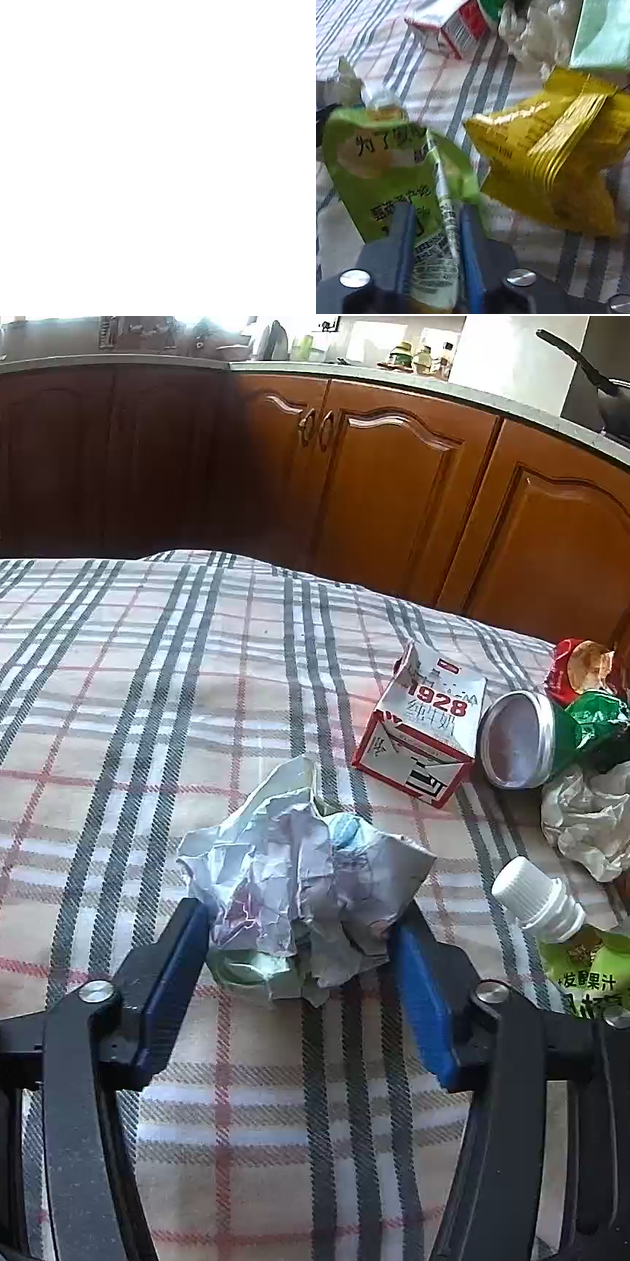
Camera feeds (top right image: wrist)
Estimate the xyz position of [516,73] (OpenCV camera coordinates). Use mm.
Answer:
(25, -47, 190)

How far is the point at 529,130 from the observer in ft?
0.370

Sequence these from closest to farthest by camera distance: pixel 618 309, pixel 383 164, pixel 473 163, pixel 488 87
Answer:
pixel 618 309 < pixel 383 164 < pixel 473 163 < pixel 488 87

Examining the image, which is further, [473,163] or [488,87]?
[488,87]

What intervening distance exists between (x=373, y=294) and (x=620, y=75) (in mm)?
102

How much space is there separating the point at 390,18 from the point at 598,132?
25.6cm

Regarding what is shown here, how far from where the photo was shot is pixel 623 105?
0.353 ft

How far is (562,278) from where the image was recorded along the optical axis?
12.1 centimetres

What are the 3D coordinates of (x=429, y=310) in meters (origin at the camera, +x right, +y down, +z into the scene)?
(-0.012, 0.046, 0.095)

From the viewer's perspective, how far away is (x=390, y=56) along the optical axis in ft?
0.855

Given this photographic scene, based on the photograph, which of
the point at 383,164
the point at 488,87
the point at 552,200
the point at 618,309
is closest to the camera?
the point at 618,309

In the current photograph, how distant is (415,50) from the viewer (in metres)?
0.249

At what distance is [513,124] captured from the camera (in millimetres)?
116

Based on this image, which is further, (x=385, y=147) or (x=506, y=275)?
(x=385, y=147)

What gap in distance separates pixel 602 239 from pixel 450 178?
64 millimetres

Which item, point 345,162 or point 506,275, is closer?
point 506,275

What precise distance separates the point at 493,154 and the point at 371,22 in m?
0.262

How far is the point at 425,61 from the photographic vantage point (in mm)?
234

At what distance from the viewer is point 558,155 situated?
0.101 meters

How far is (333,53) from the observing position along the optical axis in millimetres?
318

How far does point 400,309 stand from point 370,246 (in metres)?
0.025

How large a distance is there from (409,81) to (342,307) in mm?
186

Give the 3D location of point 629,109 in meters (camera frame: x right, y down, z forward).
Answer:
(0.053, -0.015, 0.106)
